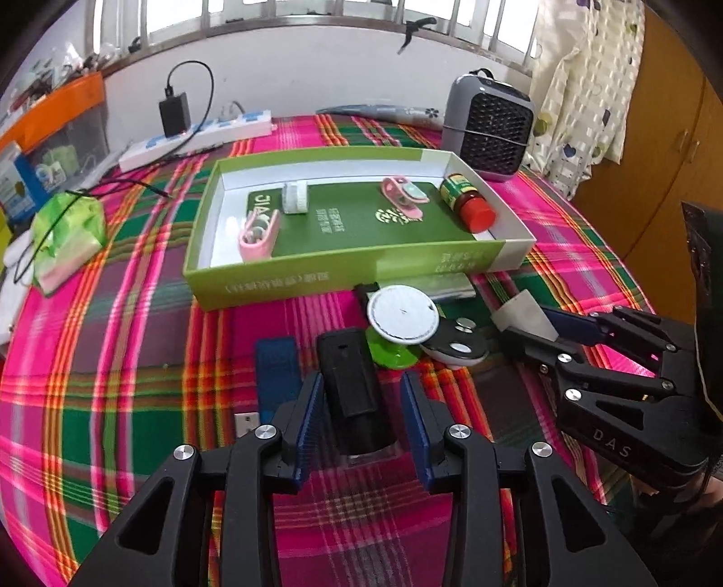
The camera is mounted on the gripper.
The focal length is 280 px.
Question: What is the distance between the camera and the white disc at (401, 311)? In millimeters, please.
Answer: Looks like 130 millimeters.

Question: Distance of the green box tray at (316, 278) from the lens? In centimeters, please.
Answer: That's 15.5 centimeters.

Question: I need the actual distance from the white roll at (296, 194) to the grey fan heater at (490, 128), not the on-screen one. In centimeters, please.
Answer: It comes to 23.2 centimeters.

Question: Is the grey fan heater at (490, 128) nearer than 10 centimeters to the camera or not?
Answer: nope

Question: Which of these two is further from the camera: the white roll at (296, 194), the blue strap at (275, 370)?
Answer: the white roll

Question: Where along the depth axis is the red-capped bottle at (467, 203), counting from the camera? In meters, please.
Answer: I'd say 0.210 meters.

